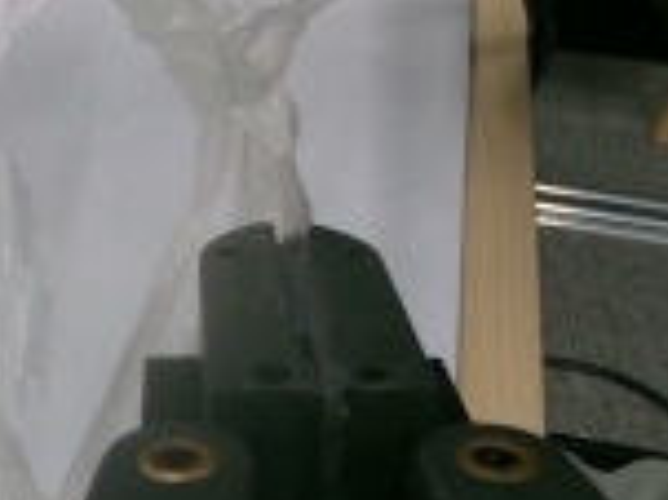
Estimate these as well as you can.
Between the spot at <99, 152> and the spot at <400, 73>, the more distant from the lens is the spot at <400, 73>.
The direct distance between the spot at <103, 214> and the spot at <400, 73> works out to 4.9 inches.
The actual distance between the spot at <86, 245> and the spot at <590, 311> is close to 42.7 inches.
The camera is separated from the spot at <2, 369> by 9.5 inches.
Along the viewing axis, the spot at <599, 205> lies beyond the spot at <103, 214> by 45.4 inches.
